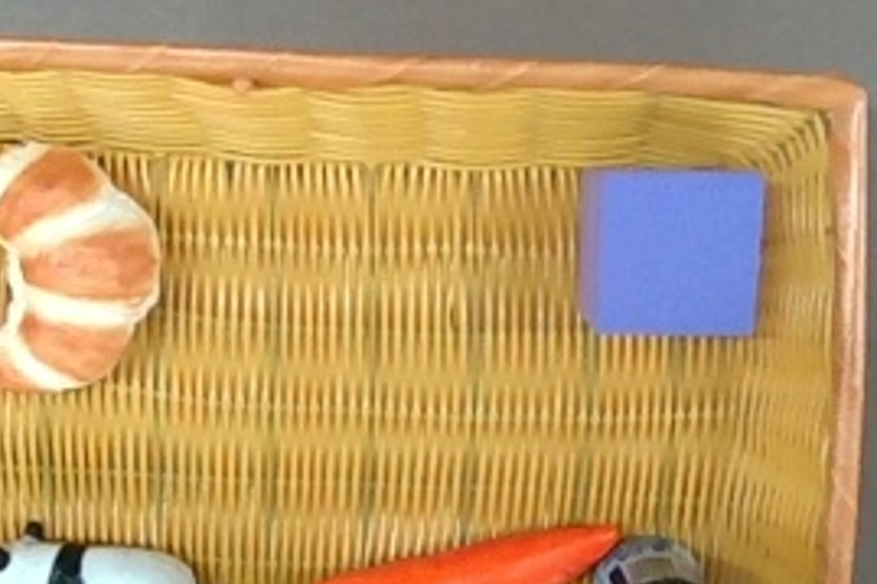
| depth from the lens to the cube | 18.4 inches |
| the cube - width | 2.6 inches |
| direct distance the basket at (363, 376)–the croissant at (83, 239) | 5.1 inches |
